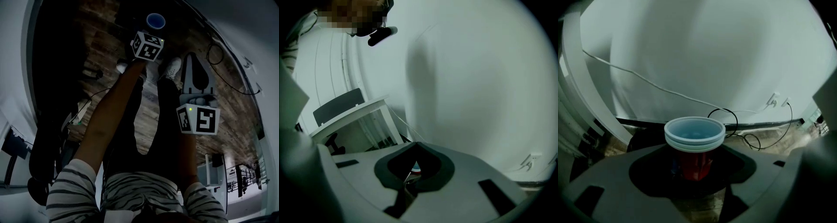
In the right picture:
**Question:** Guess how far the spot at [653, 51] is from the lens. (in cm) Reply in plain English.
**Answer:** The z-distance from the camera to the spot at [653, 51] is 17.5 cm.

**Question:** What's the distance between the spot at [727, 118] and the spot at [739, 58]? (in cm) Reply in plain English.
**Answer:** Going straight from the spot at [727, 118] to the spot at [739, 58] covers 35.5 cm.

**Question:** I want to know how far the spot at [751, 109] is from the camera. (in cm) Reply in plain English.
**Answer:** The depth of the spot at [751, 109] is 42.2 cm.

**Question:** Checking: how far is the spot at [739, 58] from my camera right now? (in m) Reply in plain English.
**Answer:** The distance from the camera to the spot at [739, 58] is 0.209 m.

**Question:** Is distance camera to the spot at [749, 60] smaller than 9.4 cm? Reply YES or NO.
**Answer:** NO.

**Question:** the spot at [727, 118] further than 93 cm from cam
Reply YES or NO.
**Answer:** NO.

